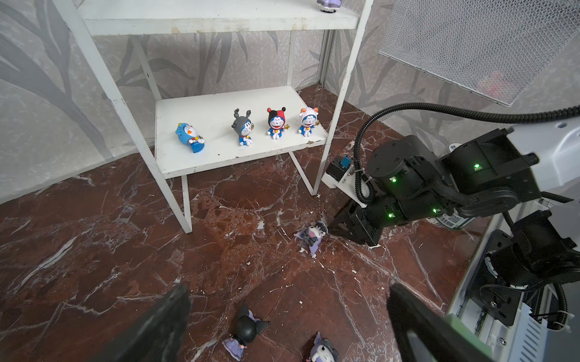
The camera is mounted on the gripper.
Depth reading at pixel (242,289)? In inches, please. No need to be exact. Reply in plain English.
I'd say 14 in.
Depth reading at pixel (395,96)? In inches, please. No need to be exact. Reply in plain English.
I'd say 29 in.
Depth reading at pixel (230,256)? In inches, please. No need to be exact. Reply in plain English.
I'd say 15 in.
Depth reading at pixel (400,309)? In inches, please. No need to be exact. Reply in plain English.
I'd say 3 in.
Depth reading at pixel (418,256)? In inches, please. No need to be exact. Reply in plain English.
I'd say 17 in.
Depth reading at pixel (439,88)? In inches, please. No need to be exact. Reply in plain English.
I'd say 24 in.
